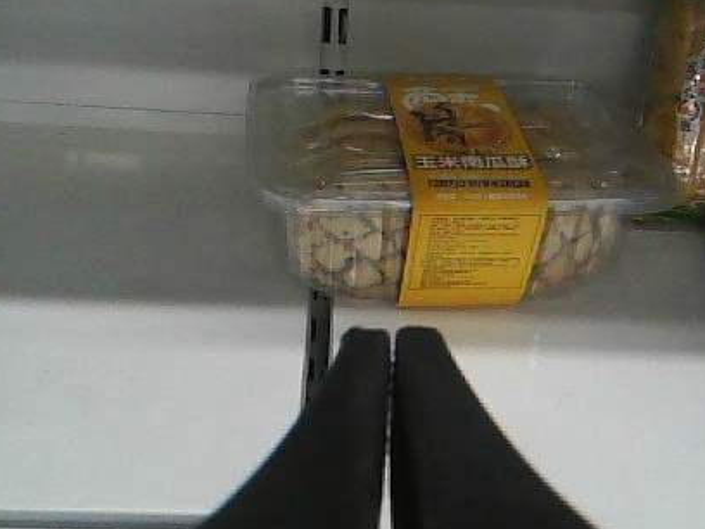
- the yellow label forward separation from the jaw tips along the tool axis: 31.5 centimetres
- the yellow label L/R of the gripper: right
